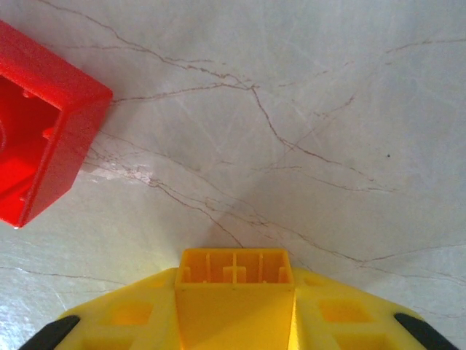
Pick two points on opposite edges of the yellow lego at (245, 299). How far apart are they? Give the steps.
Real size ~ 3.2 cm
Edge pixels: (175, 299), (294, 299)
Size in the image = 294 - 175 = 119 px
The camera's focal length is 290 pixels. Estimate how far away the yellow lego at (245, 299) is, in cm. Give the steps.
Distance from the camera = focal length * real size / size in the image = 290 * 3.2 / 119 = 7.8 cm
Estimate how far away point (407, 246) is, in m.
0.09
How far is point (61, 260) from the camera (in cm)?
9.5
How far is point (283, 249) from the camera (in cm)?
8.6
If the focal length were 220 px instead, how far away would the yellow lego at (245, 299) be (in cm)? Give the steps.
Distance from the camera = focal length * real size / size in the image = 220 * 3.2 / 119 = 5.9 cm
